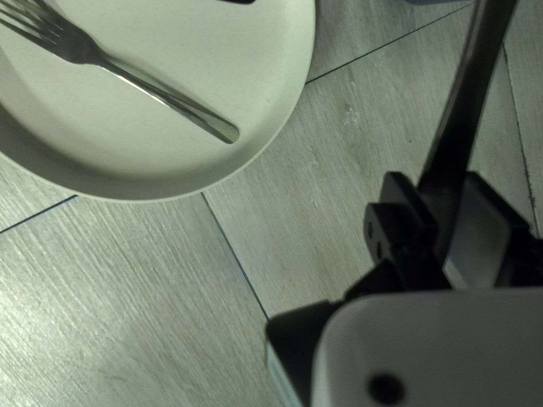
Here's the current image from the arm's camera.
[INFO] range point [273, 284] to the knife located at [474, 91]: 10.4 inches
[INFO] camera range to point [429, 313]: 3.1 inches
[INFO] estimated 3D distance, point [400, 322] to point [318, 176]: 11.1 inches
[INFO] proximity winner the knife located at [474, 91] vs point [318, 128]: The knife located at [474, 91]
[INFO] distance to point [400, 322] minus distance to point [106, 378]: -11.0 inches
